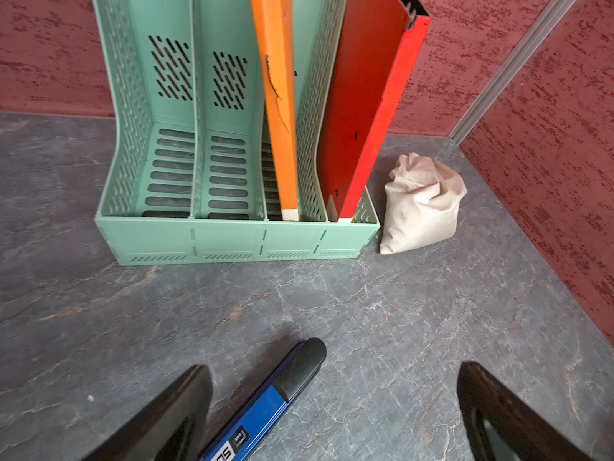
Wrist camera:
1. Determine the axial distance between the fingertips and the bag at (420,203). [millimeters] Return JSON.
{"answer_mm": 335}
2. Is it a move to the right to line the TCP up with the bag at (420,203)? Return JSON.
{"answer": true}
